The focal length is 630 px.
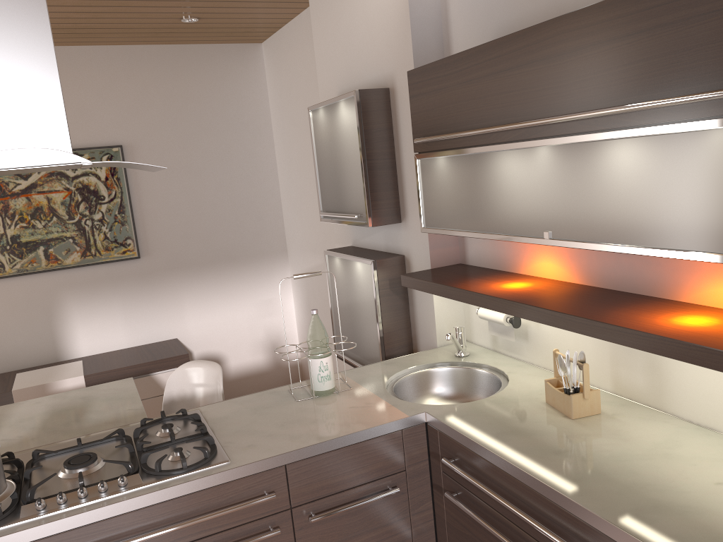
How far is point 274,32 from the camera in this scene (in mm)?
4402

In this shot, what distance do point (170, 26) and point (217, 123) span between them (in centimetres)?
84

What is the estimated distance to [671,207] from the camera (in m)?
1.39

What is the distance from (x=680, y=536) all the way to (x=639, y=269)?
820 millimetres

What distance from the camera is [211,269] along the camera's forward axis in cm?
473

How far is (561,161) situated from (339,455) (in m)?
1.09

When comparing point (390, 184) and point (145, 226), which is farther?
point (145, 226)

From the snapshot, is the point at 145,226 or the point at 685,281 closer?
the point at 685,281

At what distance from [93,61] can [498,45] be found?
3365 millimetres

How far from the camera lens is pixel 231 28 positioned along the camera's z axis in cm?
415

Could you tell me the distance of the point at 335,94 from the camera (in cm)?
329

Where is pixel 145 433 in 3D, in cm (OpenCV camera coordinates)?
(-73, 55, 211)

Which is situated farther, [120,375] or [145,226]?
[145,226]

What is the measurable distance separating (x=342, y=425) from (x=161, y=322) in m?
2.95

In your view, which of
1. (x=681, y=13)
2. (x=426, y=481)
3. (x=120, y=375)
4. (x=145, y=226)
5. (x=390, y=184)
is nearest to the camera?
(x=681, y=13)

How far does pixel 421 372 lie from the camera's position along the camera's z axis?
8.26 ft

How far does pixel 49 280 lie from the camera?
4.27 metres

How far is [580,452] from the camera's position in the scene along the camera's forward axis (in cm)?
169

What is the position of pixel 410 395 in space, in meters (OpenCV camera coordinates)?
(0.19, 0.49, 2.48)

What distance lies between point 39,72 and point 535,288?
1.61 m

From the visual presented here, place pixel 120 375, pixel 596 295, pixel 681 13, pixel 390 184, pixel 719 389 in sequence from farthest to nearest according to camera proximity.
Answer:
pixel 120 375 > pixel 390 184 > pixel 596 295 > pixel 719 389 > pixel 681 13

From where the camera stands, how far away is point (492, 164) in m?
1.94

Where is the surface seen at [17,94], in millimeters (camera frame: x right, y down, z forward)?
(-884, -452, 1607)
